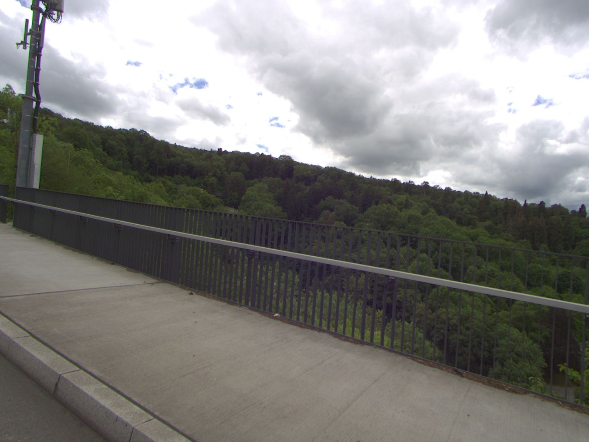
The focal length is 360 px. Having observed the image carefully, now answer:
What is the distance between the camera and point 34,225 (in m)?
11.0

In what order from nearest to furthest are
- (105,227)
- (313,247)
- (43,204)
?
(313,247) < (105,227) < (43,204)

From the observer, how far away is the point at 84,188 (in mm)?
27557

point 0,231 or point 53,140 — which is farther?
point 53,140

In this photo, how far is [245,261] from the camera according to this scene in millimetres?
5476

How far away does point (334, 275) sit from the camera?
4.54m

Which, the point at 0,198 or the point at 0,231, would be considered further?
the point at 0,198

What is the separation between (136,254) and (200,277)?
6.60 feet

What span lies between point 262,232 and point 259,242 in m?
0.15

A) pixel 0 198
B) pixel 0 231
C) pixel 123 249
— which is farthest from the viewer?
pixel 0 198

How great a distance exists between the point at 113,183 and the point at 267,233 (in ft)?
224

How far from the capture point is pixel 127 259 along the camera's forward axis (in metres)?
7.46

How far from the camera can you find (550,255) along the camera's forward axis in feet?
10.8

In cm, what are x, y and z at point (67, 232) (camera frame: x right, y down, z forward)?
(-566, 30, 940)

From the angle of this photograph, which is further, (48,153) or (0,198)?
(48,153)

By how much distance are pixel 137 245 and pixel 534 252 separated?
6640 millimetres

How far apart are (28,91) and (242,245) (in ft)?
40.5

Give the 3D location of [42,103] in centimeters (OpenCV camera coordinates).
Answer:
(-881, -396, 1335)

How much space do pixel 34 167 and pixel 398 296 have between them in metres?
13.8

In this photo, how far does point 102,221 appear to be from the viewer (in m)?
7.85

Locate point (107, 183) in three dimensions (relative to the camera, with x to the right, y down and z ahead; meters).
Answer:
(-32.60, -6.24, 65.72)

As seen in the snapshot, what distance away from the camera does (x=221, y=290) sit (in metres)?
22.9

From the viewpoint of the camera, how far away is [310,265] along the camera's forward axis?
4.82 metres
